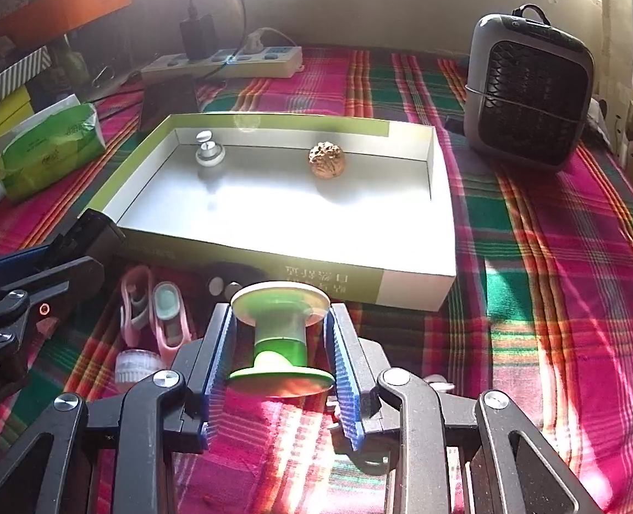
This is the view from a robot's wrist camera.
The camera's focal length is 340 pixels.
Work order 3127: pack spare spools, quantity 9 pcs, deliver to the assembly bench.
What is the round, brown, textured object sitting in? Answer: The shallow open box
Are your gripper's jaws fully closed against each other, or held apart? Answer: The jaws are held apart, with a green and white spool-shaped object between them.
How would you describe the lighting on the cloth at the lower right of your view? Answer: Bright, patchy sunlight
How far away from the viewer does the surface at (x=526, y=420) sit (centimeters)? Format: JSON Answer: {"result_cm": 6.3}
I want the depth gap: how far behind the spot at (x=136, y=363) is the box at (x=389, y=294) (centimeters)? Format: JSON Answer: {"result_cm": 3.6}
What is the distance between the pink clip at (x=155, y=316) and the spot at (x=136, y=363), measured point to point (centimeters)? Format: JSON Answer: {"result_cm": 3.0}
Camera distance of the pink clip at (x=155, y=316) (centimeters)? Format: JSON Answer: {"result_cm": 16.2}
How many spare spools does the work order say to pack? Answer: 9 pcs
